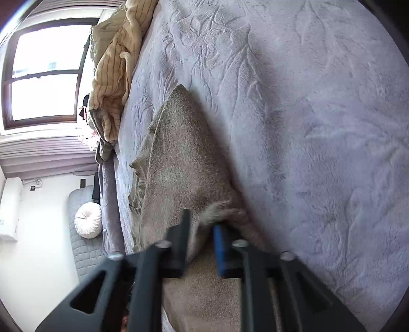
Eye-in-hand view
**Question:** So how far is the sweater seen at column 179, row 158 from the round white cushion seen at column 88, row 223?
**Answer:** 1.482 metres.

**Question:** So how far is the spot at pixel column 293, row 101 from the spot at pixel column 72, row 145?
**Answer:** 2.124 metres.

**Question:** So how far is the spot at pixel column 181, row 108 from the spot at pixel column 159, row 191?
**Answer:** 0.099 metres.

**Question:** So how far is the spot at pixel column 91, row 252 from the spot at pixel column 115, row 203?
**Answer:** 0.966 metres.

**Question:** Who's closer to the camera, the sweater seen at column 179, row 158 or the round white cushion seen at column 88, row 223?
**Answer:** The sweater.

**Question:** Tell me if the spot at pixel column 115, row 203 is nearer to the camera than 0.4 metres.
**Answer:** No.

